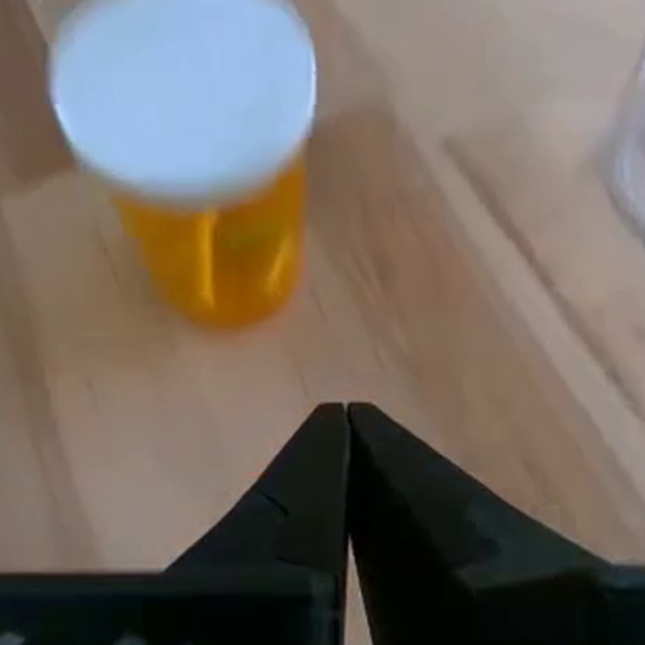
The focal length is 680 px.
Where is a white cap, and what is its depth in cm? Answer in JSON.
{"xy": [184, 63], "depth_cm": 10.8}
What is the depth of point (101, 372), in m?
0.159
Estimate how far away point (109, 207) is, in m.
0.178
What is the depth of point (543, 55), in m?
0.194
